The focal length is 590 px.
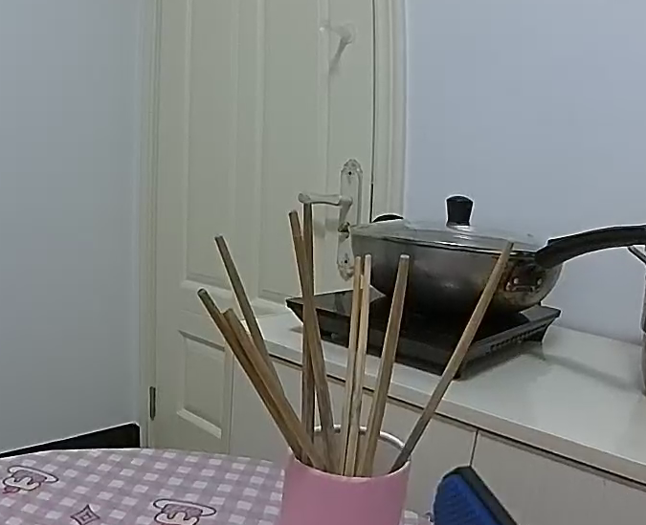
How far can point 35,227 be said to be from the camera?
1584mm

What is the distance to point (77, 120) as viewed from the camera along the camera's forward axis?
64.49 inches

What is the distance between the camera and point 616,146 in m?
0.885

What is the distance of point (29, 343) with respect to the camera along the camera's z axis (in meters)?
1.603

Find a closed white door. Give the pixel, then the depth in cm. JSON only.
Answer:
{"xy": [278, 142], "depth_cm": 140.3}

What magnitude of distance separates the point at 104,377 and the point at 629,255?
1.570m

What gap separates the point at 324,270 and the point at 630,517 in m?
0.951

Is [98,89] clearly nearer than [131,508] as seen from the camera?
No

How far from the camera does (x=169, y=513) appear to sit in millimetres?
441

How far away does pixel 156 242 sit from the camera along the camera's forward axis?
1.782 m

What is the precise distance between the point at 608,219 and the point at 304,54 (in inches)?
30.36

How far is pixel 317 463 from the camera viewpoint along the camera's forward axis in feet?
1.120

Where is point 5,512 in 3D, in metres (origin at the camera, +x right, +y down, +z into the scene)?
(-0.251, 0.203, 0.397)

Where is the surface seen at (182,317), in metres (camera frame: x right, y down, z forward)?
(-0.415, 0.161, 1.714)

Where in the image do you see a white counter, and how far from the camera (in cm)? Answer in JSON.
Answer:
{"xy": [632, 439], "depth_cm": 49.4}

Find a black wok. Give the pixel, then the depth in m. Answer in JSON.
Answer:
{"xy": [459, 257], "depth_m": 0.705}

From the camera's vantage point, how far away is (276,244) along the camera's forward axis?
1.436 m

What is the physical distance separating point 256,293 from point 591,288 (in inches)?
33.19

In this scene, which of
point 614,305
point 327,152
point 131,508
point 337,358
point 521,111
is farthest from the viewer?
point 327,152

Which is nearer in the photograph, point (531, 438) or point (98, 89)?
point (531, 438)
